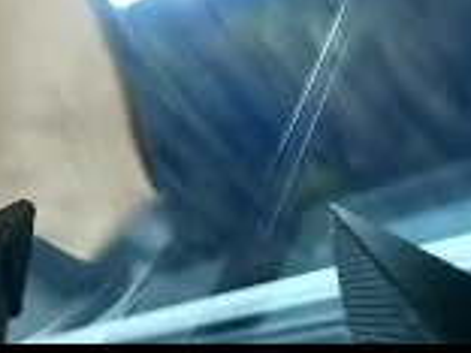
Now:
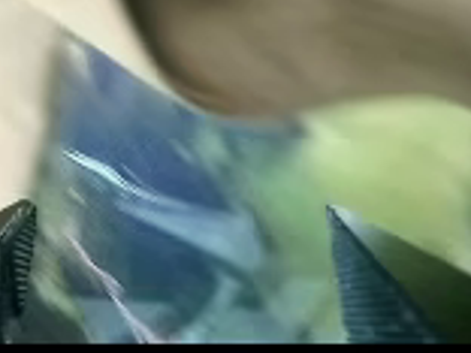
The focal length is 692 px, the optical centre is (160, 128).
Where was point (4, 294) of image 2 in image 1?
on the gripper
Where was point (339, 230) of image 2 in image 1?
on the gripper
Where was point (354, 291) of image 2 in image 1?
on the gripper
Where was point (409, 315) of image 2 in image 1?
on the gripper
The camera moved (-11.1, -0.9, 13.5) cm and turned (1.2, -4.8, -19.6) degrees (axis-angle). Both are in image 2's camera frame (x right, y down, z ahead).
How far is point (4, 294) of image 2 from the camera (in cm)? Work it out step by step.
Same point in image 1: it moves with the camera, so can't triangulate
Estimated depth ~ 14.7 cm
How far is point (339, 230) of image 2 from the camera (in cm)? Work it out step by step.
Same point in image 1: it moves with the camera, so can't triangulate
Estimated depth ~ 15.9 cm
